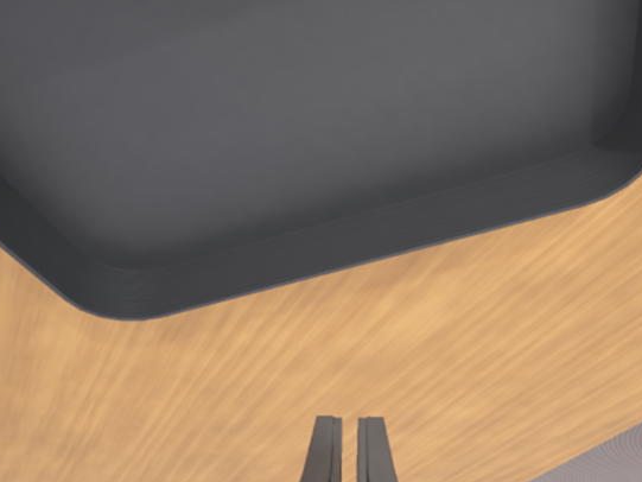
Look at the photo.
**Question:** Tell me the distance from the camera to the point at (108, 352). Use cm. Digits only.
**Answer:** 38.1

**Question:** distance camera the tray at pixel (298, 107)
Use cm. Digits only.
**Answer:** 24.6

**Question:** Using depth, how far is the tray at pixel (298, 107) from the point at (328, 16) (cm)? Digits only.
**Answer:** 4.1

